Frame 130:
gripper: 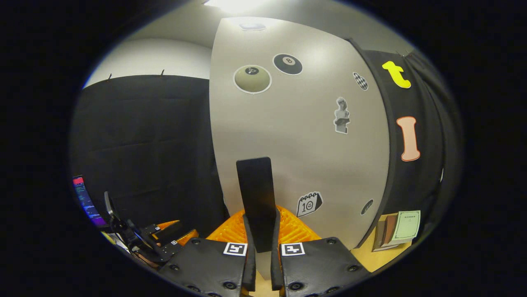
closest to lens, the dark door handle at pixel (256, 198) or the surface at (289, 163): The dark door handle at pixel (256, 198)
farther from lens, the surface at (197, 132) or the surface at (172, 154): The surface at (197, 132)
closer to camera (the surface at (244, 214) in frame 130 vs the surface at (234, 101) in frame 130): The surface at (244, 214) in frame 130
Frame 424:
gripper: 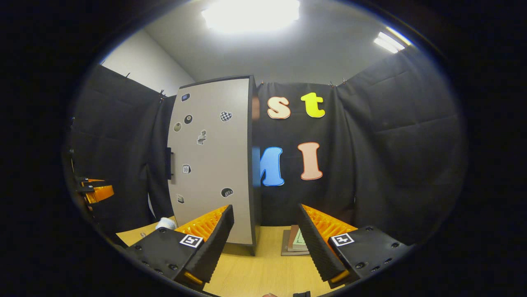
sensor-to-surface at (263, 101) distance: 1058 mm
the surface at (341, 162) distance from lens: 829 mm
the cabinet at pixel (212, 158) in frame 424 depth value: 460 mm
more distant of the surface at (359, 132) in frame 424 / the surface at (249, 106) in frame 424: The surface at (359, 132) in frame 424
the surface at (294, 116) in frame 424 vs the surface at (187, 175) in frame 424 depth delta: 565 mm
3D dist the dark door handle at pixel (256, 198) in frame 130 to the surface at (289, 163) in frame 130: 63 mm
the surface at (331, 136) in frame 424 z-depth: 928 mm
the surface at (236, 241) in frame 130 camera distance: 69 mm
